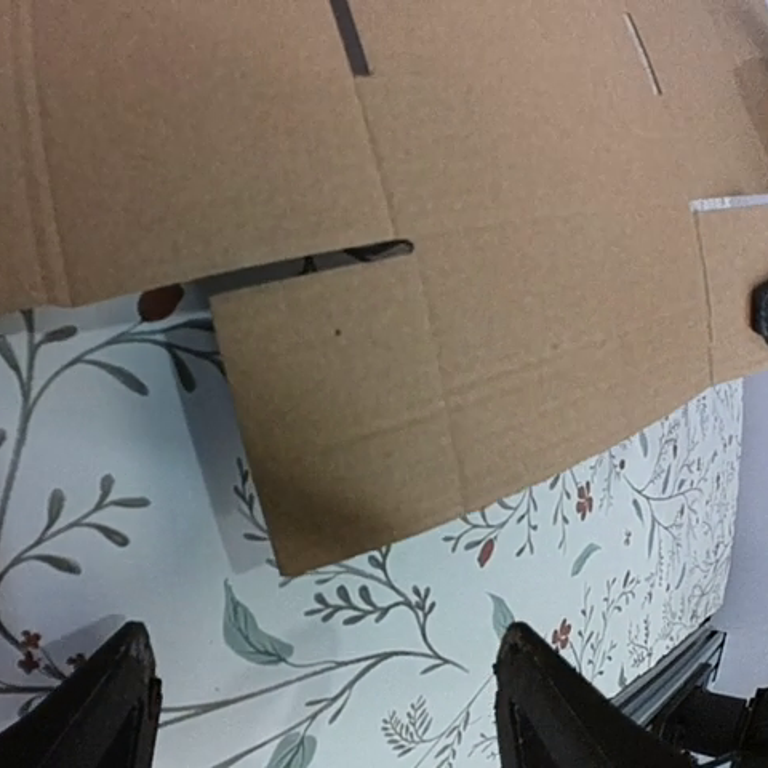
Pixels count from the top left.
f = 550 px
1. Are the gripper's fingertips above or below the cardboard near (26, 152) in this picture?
below
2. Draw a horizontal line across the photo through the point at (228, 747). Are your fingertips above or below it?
above
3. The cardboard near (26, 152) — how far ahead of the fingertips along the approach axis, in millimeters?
28 millimeters
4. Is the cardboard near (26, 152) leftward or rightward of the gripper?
left
